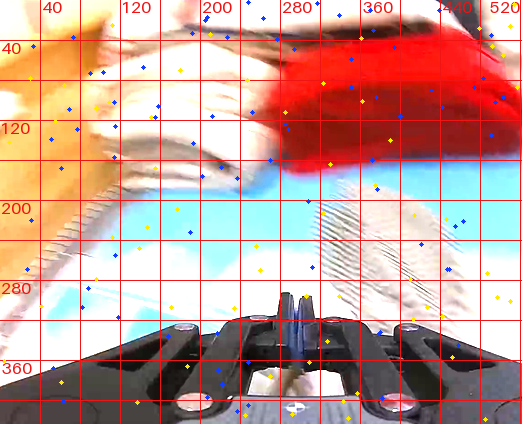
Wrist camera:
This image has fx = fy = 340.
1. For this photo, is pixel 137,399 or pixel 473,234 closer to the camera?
pixel 137,399
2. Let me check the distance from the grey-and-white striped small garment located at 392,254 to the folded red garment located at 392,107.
317 mm
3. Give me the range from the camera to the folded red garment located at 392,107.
624 mm
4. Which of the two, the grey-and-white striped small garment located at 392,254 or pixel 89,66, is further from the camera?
pixel 89,66
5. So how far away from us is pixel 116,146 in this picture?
984 mm
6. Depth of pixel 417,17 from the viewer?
619 mm
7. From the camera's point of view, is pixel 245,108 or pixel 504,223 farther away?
pixel 245,108
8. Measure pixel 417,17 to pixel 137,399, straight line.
818 mm
